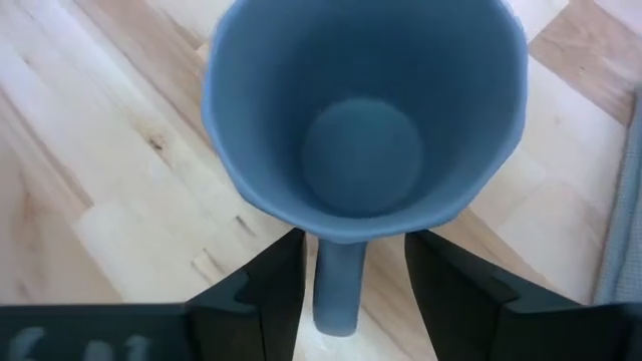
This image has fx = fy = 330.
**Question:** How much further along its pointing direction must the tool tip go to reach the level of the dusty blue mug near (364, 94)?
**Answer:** 2.1 inches

